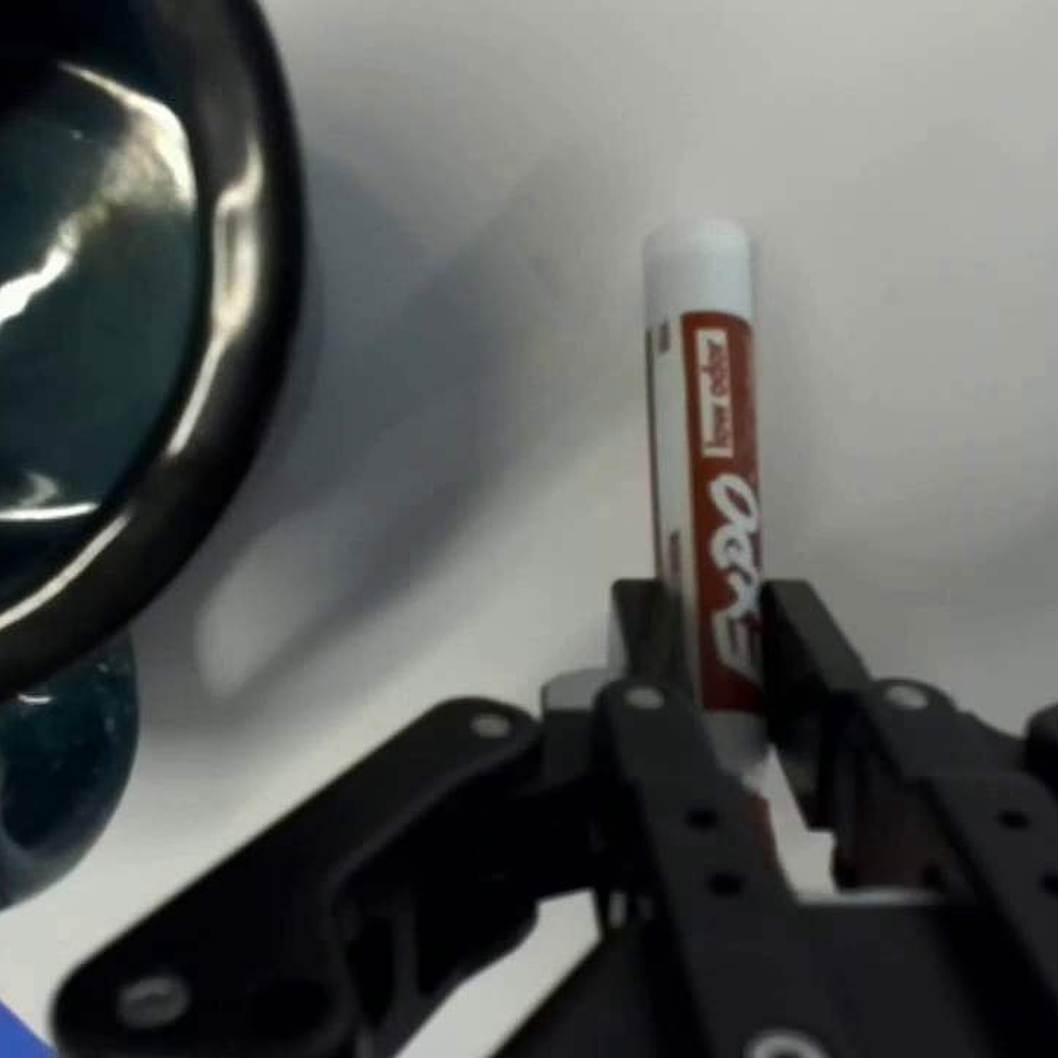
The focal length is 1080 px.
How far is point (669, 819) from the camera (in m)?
0.097
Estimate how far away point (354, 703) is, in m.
0.194
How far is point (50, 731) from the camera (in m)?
0.131
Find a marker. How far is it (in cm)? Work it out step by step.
Location: (704, 425)
Edges: (696, 230), (714, 729)
Apparent span = √((714 - 696)² + (729 - 230)²) = 499 px
Real span ≈ 8.2 cm
Distance = focal length · real span / apparent span = 1080 · 8.2 / 499 = 17.7 cm
